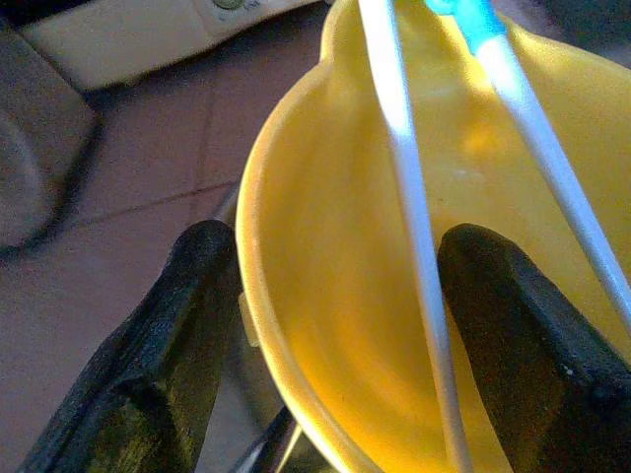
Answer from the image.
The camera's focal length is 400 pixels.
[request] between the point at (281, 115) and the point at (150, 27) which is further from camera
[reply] the point at (150, 27)
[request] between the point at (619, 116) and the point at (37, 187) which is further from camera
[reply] the point at (37, 187)
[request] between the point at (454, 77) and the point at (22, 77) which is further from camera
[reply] the point at (22, 77)
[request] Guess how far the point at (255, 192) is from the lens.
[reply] around 7.9 centimeters
